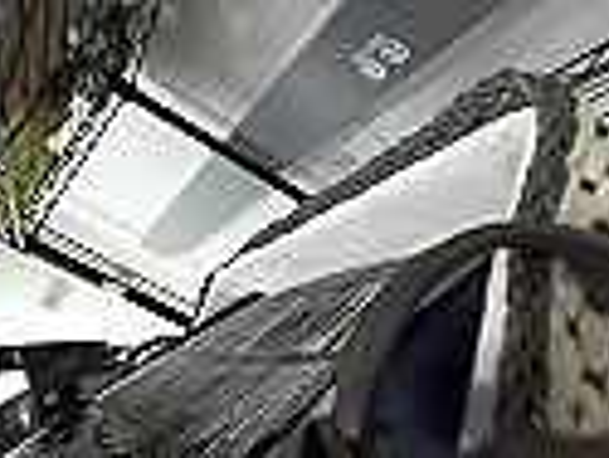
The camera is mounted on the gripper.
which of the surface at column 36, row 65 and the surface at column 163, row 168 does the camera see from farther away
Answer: the surface at column 163, row 168
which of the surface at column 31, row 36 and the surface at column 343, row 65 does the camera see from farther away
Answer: the surface at column 343, row 65
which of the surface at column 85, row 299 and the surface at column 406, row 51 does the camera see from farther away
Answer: the surface at column 85, row 299
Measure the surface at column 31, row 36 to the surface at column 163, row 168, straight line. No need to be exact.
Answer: about 75 cm
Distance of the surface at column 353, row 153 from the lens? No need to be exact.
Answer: about 79 cm
